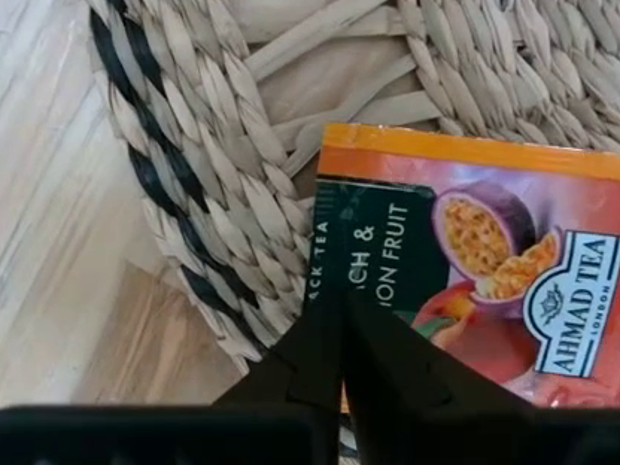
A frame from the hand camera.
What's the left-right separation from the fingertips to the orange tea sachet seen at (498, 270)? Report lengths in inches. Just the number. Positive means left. -1.3
